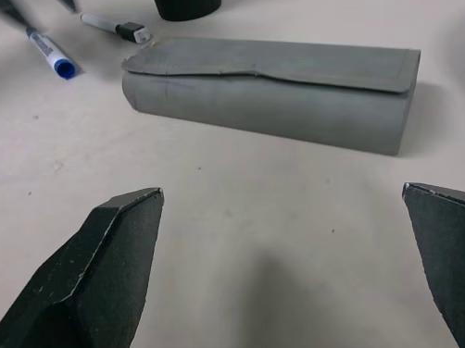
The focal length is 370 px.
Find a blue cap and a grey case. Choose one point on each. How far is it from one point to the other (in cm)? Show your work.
Blue cap: pixel (64, 67), depth ≈ 27.5 cm
Grey case: pixel (340, 95), depth ≈ 15.4 cm
Offset in the image plane ≈ 18.1 cm
Depth offset = 27.5 - 15.4 = 12.1 cm
Straight-line distance = √(offset in the image plane² + depth offset²) = √(18.1² + 12.1²) = 21.8 cm
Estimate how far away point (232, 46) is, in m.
0.192
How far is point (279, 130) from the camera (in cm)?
17.9
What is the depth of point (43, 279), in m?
0.061
